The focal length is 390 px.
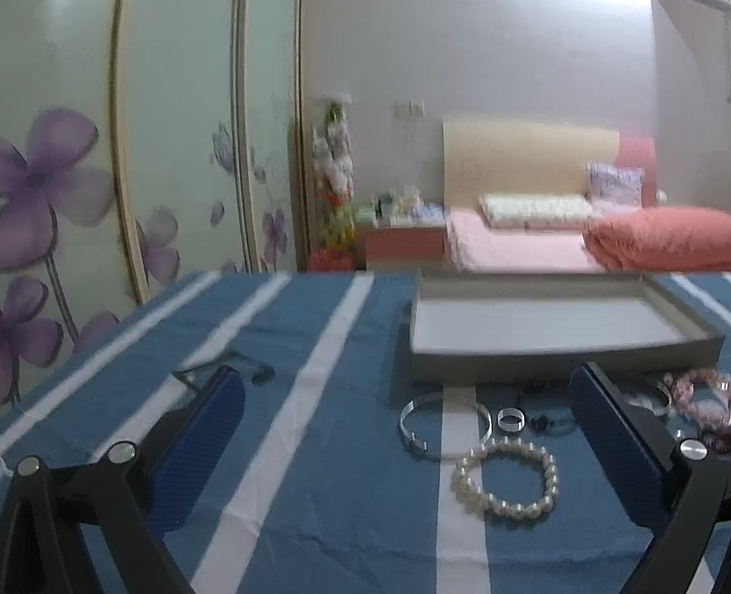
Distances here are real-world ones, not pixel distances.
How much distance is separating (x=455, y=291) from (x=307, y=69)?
2235 millimetres

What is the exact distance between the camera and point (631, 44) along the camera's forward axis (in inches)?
69.58

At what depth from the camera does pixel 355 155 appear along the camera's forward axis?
233.1 centimetres

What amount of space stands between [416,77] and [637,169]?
1.575 metres

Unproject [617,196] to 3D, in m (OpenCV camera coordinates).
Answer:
(1.553, -0.601, 1.998)

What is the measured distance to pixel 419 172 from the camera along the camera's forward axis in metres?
2.324

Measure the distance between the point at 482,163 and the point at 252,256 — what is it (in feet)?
4.734

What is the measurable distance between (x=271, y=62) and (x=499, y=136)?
4.581 ft

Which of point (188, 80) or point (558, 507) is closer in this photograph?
point (558, 507)

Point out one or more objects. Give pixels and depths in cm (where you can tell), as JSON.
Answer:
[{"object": "white pearl bracelet", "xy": [507, 477]}, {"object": "small ring", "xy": [511, 420]}, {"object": "shallow grey tray", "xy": [558, 355], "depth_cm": 30.0}, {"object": "silver bangle", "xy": [443, 423]}]

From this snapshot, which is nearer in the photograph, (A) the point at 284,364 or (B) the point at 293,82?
(A) the point at 284,364

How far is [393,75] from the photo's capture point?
2.118 metres

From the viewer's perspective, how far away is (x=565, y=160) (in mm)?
2092

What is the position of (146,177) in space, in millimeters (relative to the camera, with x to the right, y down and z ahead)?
(-640, -321, 961)

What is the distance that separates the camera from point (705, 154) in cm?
193.2

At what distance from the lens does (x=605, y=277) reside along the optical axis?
1.528 ft

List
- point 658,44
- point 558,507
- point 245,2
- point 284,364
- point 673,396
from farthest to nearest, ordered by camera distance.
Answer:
point 658,44, point 245,2, point 284,364, point 673,396, point 558,507

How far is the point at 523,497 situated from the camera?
209 millimetres
